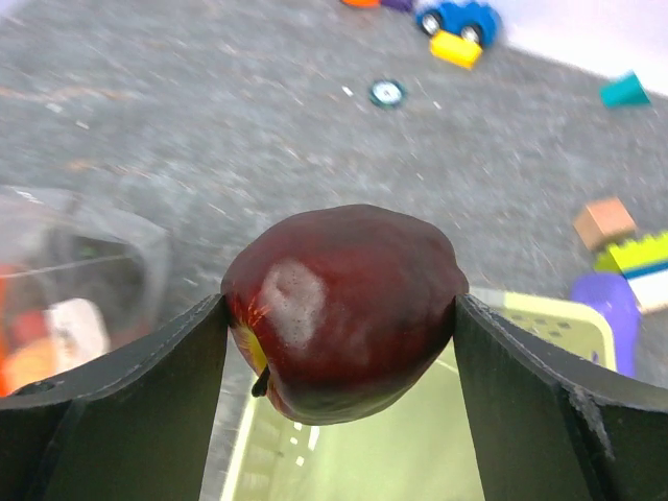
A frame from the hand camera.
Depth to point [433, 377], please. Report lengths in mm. I'd estimate 341 millimetres.
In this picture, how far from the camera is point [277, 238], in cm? The camera is 14 centimetres from point [277, 238].
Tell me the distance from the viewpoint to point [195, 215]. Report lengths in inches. Around 17 inches.
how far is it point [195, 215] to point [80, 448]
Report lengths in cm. Approximately 38 centimetres.
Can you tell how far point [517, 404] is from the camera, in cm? The camera is 9 centimetres from point [517, 404].
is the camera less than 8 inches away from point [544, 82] no
